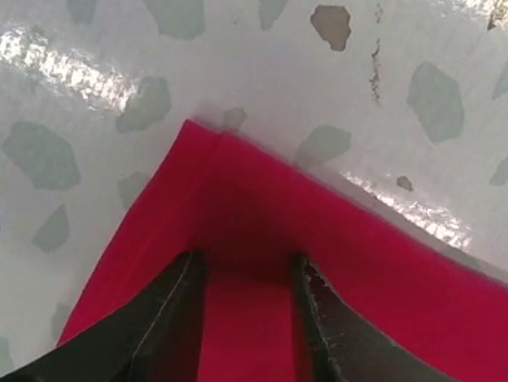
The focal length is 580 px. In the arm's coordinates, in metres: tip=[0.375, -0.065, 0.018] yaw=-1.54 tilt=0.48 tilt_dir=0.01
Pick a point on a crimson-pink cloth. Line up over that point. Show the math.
Crimson-pink cloth: at (219, 197)
Spot straight below the gripper: (246, 257)
Offset right in the picture ≈ -0.006 m
Offset up in the picture ≈ 0.017 m
Picture right, in the arm's axes = (cos(yaw), sin(yaw)) = (cos(-1.54), sin(-1.54)) = (0.031, -1.000)
Picture up, in the arm's axes = (-sin(yaw), cos(yaw)) = (1.000, 0.031)
Move = offset right · picture right + offset up · picture up = -0.006 · (0.031, -1.000) + 0.017 · (1.000, 0.031) = (0.017, 0.007) m
Goal = tip + move = (0.375, -0.065) + (0.017, 0.007) = (0.392, -0.058) m
Distance to move = √(0.017² + 0.007²) = 0.018 m
Already lined up (within 0.02 m)? 0.018 < 0.02, so yes
